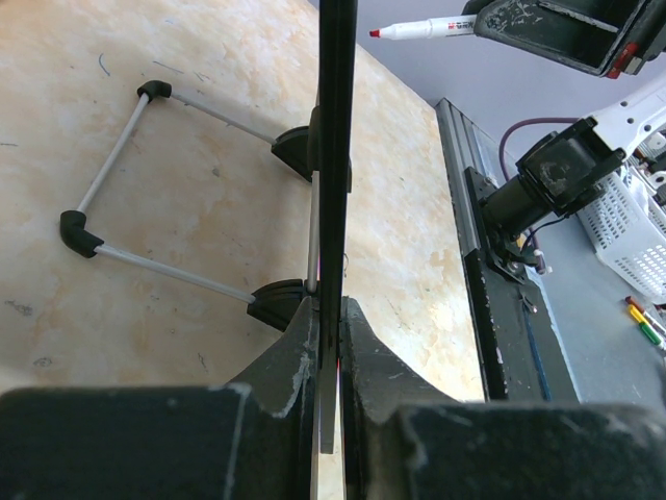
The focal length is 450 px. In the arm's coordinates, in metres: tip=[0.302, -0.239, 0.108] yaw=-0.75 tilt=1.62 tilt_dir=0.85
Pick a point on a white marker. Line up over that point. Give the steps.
White marker: at (443, 26)
Going straight down, the gripper lands at: (211, 416)
Offset right in the picture ≈ 0.036 m
Offset up in the picture ≈ 0.168 m
Picture right, in the arm's axes = (cos(yaw), sin(yaw)) = (cos(-0.75), sin(-0.75)) = (0.732, -0.682)
Picture up, in the arm's axes = (-sin(yaw), cos(yaw)) = (0.682, 0.732)
Move = offset right × picture right + offset up × picture up = 0.036 × (0.732, -0.682) + 0.168 × (0.682, 0.732) = (0.141, 0.098) m
New position = tip + move = (0.302, -0.239) + (0.141, 0.098) = (0.443, -0.141) m
Distance to move = √(0.141² + 0.098²) = 0.172 m
Lined up to begin with (within 0.02 m)? 0.172 ≥ 0.02, so no
